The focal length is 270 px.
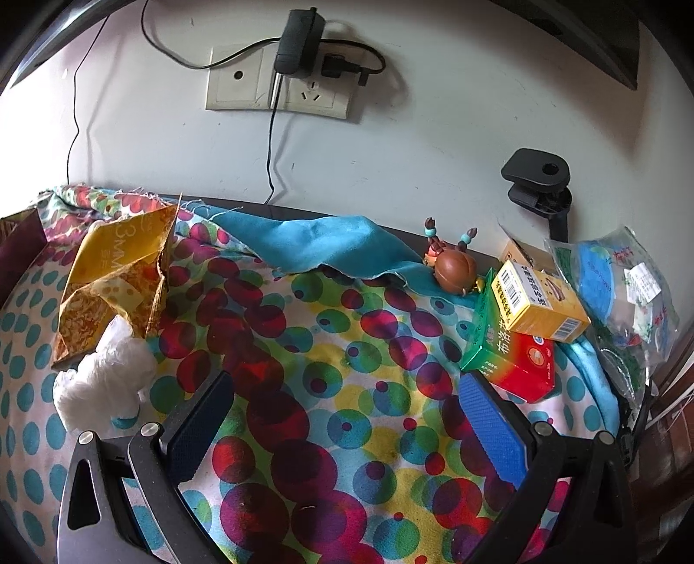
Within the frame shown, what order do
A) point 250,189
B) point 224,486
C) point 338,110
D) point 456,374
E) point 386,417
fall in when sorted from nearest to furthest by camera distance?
point 224,486 < point 386,417 < point 456,374 < point 338,110 < point 250,189

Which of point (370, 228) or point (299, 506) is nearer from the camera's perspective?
point (299, 506)

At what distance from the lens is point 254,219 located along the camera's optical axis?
0.839 feet

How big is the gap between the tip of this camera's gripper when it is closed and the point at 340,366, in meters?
0.036

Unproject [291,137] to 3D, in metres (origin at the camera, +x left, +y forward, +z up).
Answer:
(0.062, 0.263, 0.176)

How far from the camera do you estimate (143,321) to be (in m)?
0.120

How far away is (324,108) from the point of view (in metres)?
0.235

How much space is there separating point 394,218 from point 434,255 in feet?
0.291

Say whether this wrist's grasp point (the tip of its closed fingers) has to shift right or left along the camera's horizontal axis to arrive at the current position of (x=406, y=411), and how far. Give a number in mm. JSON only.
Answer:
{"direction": "right", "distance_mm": 35}

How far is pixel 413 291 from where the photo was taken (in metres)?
0.229

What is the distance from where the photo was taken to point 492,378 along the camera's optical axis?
0.167 m

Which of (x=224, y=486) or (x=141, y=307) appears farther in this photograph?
(x=141, y=307)

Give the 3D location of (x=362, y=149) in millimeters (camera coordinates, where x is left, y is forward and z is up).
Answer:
(-19, 270, 160)

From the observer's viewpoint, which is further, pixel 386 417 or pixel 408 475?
pixel 386 417

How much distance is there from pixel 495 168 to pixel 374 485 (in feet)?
1.102

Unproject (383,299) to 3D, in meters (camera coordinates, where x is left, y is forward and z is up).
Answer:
(-0.030, 0.214, -0.005)

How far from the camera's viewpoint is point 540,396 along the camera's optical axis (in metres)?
0.151

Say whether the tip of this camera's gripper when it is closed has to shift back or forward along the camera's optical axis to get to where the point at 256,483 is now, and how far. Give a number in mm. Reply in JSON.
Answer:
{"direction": "back", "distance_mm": 30}

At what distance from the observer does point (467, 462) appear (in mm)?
124

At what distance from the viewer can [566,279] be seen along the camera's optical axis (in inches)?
8.53

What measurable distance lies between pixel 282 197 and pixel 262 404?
25.8 centimetres

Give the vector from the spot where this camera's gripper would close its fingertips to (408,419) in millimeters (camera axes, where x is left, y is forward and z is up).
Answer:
(-36, 14, -38)

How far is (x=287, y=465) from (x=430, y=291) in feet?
0.611

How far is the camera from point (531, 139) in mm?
227

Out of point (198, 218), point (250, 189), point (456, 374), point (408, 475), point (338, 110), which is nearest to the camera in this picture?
point (408, 475)

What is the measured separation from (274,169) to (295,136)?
1.89 inches

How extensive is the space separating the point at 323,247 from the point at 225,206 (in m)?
0.169
